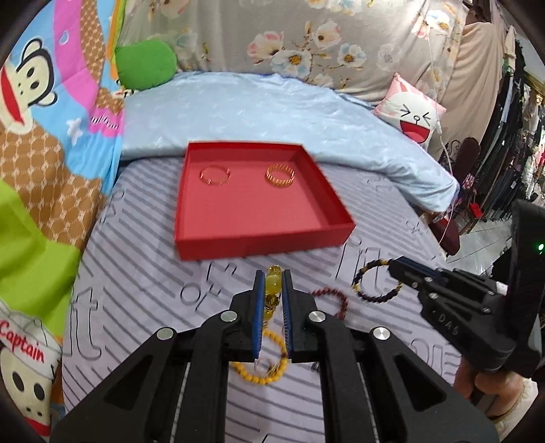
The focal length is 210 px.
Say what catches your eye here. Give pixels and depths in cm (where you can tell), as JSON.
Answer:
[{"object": "wider gold bracelet", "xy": [280, 174]}, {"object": "blue quilt", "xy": [273, 112], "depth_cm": 58.2}, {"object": "red tray", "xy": [259, 244], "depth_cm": 25.6}, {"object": "yellow amber bead bracelet", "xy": [273, 283]}, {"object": "dark red bead bracelet", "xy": [336, 300]}, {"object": "thin gold bangle", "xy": [215, 176]}]

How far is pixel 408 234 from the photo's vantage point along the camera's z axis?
36.8 cm

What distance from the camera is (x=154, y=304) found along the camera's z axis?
204mm

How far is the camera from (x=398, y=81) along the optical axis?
85.7 cm

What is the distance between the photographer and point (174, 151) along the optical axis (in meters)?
0.381

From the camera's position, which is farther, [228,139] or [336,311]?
[228,139]

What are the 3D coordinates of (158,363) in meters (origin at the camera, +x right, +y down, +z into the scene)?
(-0.034, 0.043, 0.045)

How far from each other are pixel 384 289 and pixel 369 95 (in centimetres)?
120.6

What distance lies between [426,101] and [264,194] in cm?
116.7

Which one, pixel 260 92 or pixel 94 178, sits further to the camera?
pixel 260 92

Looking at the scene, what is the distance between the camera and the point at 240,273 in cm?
25.8

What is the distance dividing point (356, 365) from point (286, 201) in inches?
12.88

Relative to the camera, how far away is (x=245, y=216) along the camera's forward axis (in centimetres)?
32.4

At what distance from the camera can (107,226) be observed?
0.254m

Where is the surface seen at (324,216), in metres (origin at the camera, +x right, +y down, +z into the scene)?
(0.089, -0.009, 0.354)

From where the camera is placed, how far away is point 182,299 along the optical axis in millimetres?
218

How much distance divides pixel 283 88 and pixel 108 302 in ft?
3.397

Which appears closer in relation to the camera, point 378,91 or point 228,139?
point 228,139
